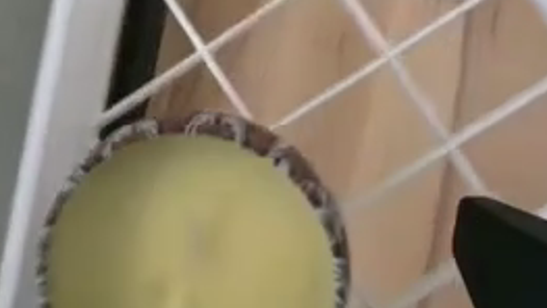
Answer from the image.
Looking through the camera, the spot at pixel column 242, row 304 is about 0.127 m away.
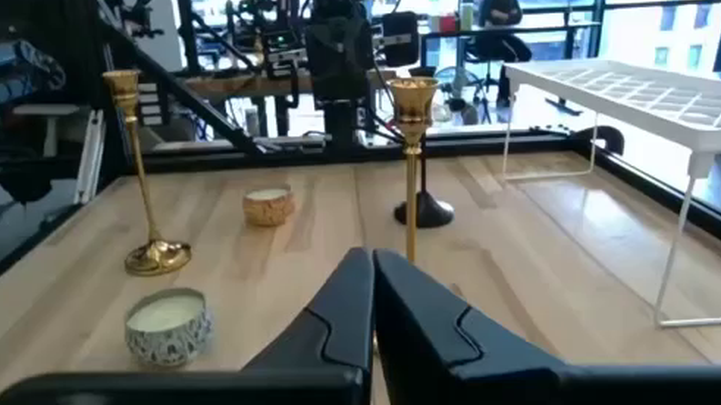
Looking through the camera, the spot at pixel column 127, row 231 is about 0.556 m away.
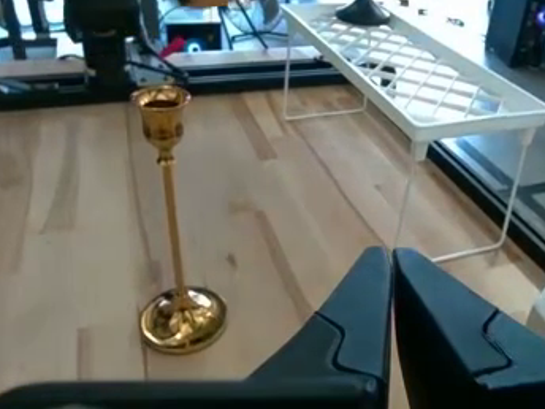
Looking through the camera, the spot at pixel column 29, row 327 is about 0.423 m away.
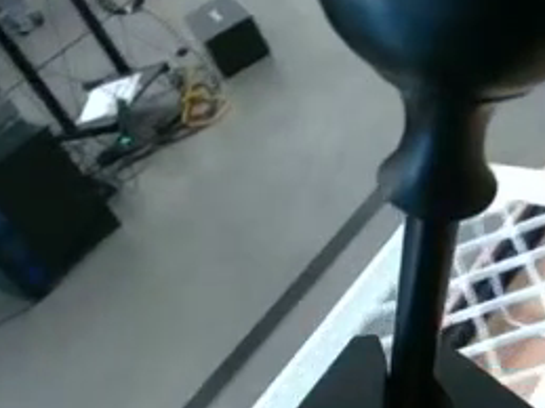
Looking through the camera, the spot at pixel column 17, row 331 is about 2.501 m away.
